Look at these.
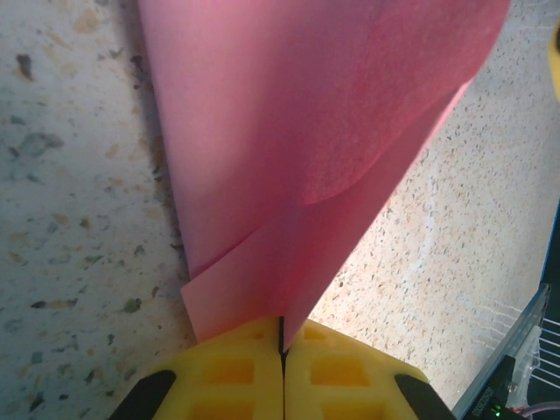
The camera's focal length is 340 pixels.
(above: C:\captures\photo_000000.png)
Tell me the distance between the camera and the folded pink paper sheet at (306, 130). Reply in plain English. Estimated at 8.0 cm.
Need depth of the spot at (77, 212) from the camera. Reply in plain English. 6.2 cm.
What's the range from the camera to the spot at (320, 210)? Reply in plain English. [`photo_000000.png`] I'd say 8.1 cm.
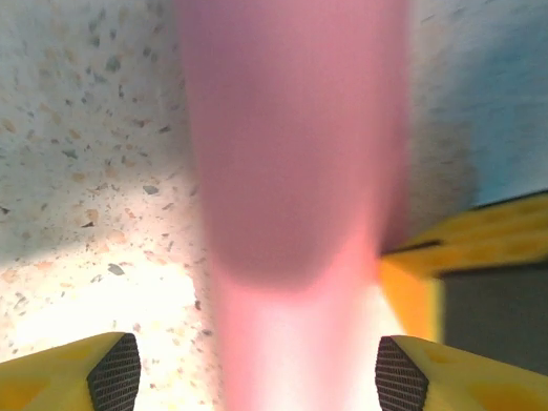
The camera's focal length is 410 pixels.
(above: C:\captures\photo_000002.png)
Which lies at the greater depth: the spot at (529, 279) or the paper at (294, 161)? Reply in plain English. That would be the paper at (294, 161).
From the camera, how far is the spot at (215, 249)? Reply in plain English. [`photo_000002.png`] The depth is 12.8 cm.
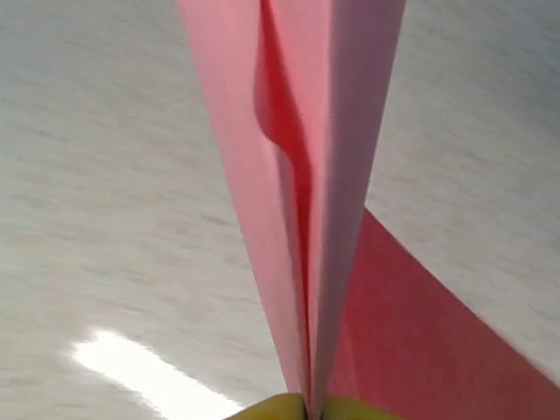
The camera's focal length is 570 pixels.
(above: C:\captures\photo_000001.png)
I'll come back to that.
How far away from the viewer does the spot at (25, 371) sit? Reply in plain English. It's about 30.1 cm away.
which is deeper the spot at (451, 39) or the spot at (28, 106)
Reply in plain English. the spot at (28, 106)
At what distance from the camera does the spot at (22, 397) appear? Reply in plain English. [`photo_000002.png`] It's roughly 6.8 cm from the lens.
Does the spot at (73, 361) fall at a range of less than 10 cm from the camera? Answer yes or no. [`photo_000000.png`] Yes
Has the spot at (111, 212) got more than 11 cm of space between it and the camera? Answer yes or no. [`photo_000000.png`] No
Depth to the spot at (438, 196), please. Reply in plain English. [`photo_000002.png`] Around 15.8 cm.
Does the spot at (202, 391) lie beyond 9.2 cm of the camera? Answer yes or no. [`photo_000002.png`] Yes
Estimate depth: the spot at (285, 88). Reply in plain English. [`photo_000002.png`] It's roughly 11.8 cm from the lens.
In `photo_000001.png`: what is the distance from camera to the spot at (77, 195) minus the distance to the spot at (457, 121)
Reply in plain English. 4.3 cm more distance.
